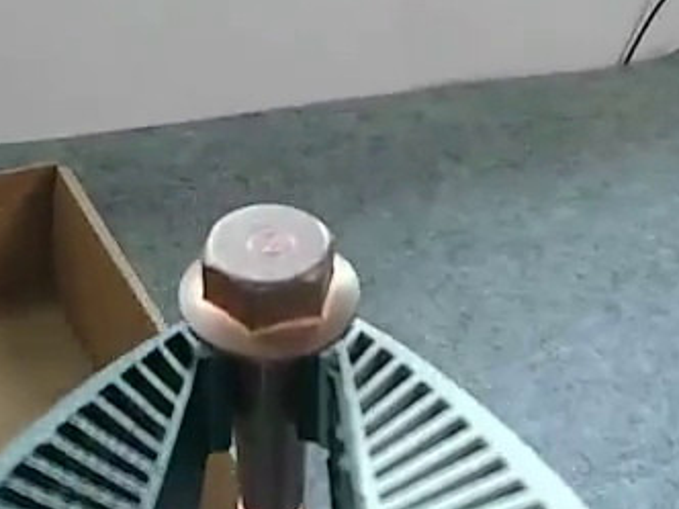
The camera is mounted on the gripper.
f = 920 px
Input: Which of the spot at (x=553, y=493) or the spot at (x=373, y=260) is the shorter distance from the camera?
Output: the spot at (x=553, y=493)
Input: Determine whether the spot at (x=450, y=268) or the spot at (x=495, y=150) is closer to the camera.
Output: the spot at (x=450, y=268)
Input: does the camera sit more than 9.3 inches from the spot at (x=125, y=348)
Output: yes
